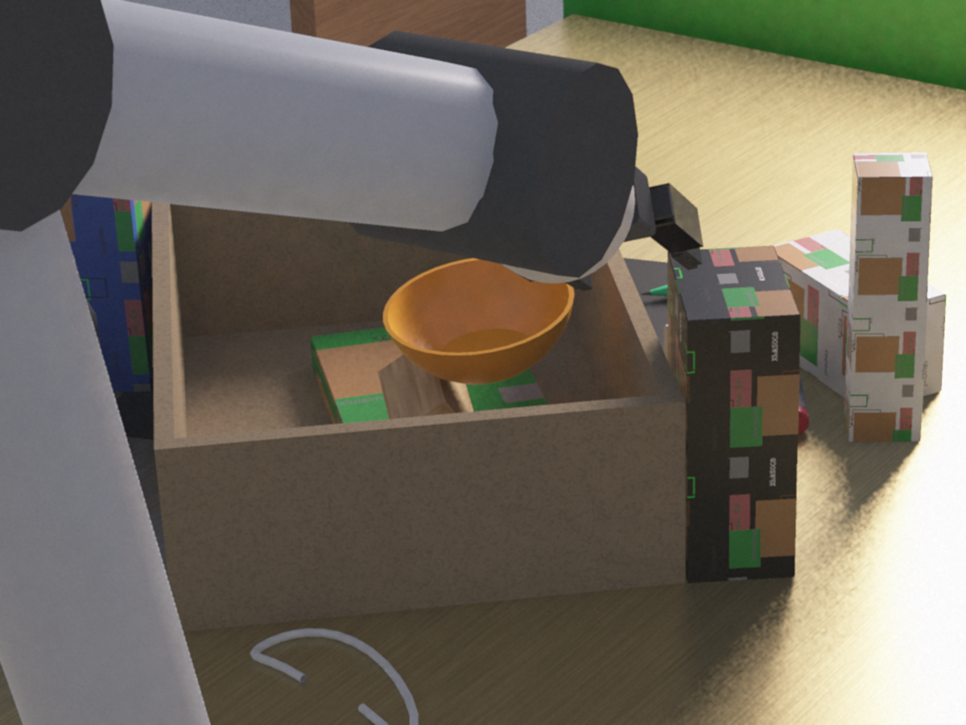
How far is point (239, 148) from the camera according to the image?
880mm

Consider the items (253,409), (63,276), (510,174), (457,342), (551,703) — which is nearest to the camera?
(63,276)

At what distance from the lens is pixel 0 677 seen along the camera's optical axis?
4.584 ft

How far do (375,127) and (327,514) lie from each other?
1.671 feet

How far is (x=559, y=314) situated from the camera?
1544mm

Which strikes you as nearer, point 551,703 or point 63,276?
point 63,276

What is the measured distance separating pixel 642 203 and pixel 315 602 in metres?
0.389

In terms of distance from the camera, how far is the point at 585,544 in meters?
1.440

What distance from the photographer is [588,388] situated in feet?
5.521

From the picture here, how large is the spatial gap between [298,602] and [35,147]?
0.681 meters

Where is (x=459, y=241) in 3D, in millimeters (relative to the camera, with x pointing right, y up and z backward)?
(-10, 50, -1025)

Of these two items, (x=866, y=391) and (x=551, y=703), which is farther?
(x=866, y=391)

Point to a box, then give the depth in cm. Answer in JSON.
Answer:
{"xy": [887, 296], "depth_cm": 156.0}

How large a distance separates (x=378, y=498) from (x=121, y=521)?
0.524 m

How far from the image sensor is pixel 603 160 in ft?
3.391

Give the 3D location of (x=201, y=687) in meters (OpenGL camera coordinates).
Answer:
(-0.157, -0.181, -1.381)

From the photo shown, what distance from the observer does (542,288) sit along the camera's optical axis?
156.6 centimetres

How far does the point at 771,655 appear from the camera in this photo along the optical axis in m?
1.388
